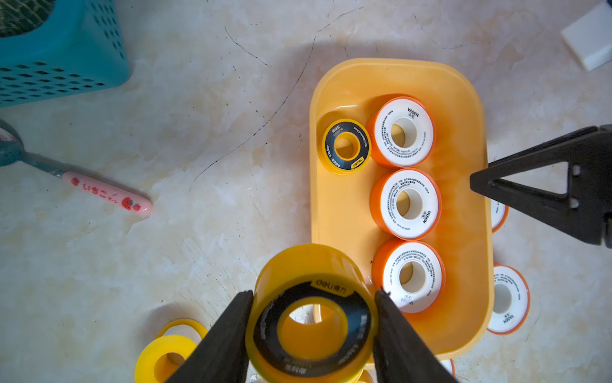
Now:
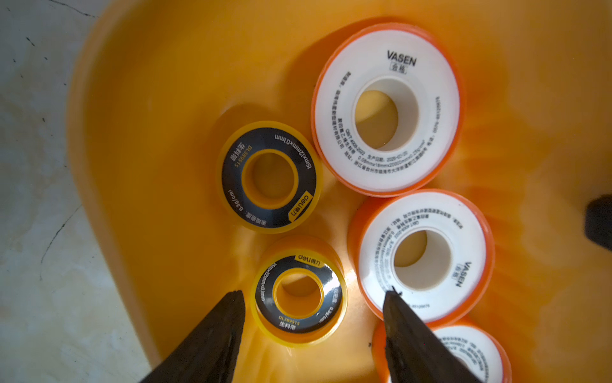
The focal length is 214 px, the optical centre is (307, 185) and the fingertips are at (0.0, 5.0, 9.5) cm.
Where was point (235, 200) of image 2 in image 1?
[328, 151]
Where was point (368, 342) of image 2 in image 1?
[371, 260]
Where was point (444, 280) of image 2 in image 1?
[417, 217]
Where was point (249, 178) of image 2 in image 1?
[337, 143]
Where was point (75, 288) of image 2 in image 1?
[208, 200]
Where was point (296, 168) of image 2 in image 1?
[360, 144]
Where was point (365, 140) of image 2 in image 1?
[393, 140]
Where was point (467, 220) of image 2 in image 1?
[431, 190]
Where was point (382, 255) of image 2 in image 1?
[391, 196]
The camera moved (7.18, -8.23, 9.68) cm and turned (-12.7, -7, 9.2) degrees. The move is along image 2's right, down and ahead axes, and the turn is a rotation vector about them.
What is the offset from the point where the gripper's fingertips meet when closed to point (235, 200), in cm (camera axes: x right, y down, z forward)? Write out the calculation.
In image 1: (328, 151)
Lens distortion: small
Corrected for the turn = (328, 151) rotated by (12.7, 7, -9.2) degrees = (347, 93)
Parallax in x = 347 − 235 = 112 px
Pixels from centre = 347 − 307 = 40 px
Depth = (focal length × move right − pixels from centre × move ahead) ÷ parallax = (214 × 7.18 − 40 × 9.68) ÷ 112 = (1536.52 − 387.2) ÷ 112 = 1149.32 ÷ 112 = 10.3 cm
Right of the camera = (x − centre x) × depth ÷ focal length = (235 − 307) × 10.3 ÷ 214 = -3.5 cm
Down from the camera = (y − centre y) × depth ÷ focal length = (200 − 185) × 10.3 ÷ 214 = 0.7 cm
Offset = (right, down, depth) − fingertips = (-3.5, 0.7, 10.3) − (0.0, 5.0, 9.5) = (-3.5, -4.3, 0.8) cm
Between the fingers? no
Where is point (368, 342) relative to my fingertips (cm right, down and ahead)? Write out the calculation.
In image 1: (371, 260)
Lens distortion: small
Corrected for the turn = (371, 260) rotated by (12.7, 7, -9.2) degrees = (405, 199)
Parallax in y = 199 − 342 = -143 px
Pixels from centre = 199 − 185 = 14 px
Depth = (focal length × move down − pixels from centre × move ahead) ÷ parallax = (214 × (-8.23) − 14 × 9.68) ÷ (-143) = (-1761.22 − 135.52) ÷ (-143) = -1896.74 ÷ (-143) = 13.3 cm
Right of the camera ≈ 3.8 cm
Down from the camera ≈ 9.2 cm
Offset = (right, down, depth) − fingertips = (3.8, 9.2, 13.3) − (0.0, 5.0, 9.5) = (3.8, 4.2, 3.8) cm
Between the fingers? no
